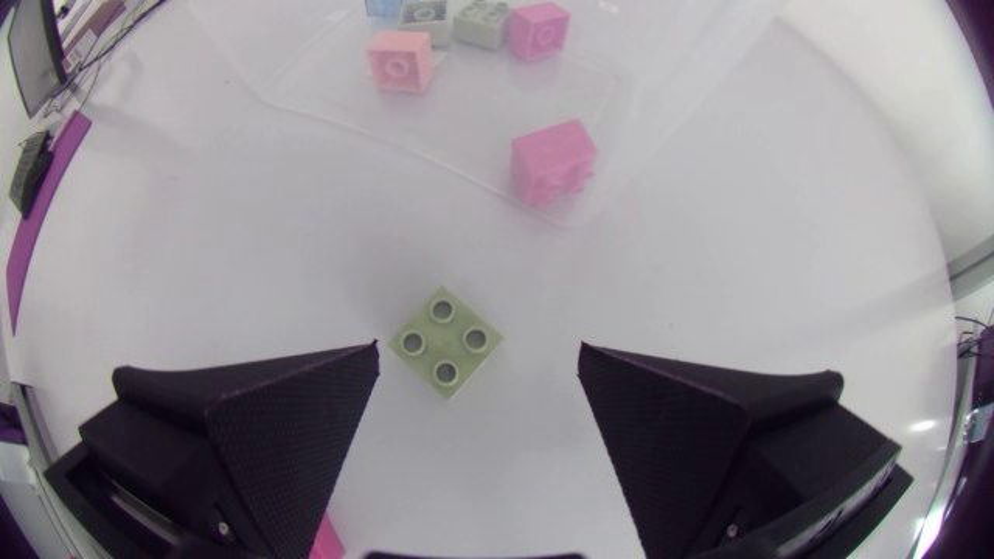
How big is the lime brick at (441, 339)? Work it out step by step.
Actual span ≈ 3.1 cm
Endpoints: (413, 313), (476, 370)
Span in pixels = √((476 − 413)² + (370 − 313)²) = 85 px
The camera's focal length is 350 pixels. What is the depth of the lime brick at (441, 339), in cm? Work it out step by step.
Depth = focal length × actual span ÷ span in pixels = 350 × 3.1 ÷ 85 = 12.8 cm
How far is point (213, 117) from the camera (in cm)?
19.1
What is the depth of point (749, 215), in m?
0.167
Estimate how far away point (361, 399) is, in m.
0.092
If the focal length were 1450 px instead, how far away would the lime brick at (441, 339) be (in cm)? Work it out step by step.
Depth = focal length × actual span ÷ span in pixels = 1450 × 3.1 ÷ 85 = 52.9 cm
